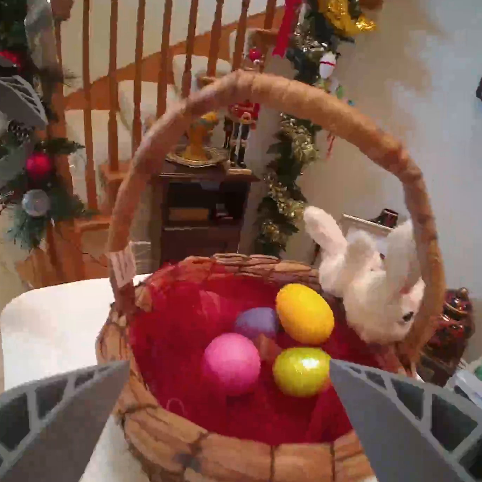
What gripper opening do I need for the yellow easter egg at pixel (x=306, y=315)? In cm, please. About 5.4 cm across.
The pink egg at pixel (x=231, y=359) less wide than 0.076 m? yes
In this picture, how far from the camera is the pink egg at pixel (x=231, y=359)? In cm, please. About 21.6 cm from the camera.
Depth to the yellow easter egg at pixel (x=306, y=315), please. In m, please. It's 0.265 m away.
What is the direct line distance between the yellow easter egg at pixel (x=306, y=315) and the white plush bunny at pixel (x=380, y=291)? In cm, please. roughly 5.8 cm
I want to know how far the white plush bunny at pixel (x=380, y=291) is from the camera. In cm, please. Maybe 24.7 cm.
